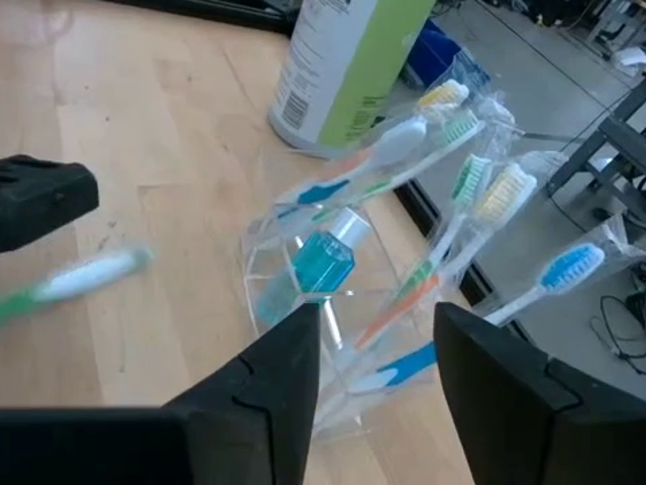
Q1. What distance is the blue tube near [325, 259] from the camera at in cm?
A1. 27.6 cm

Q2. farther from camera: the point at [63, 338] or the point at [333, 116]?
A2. the point at [333, 116]

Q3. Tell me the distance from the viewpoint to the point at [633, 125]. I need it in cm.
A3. 234.6 cm

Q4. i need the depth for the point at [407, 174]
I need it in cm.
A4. 28.2 cm

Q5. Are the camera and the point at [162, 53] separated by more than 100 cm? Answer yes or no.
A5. no

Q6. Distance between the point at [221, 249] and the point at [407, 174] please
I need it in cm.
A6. 15.0 cm

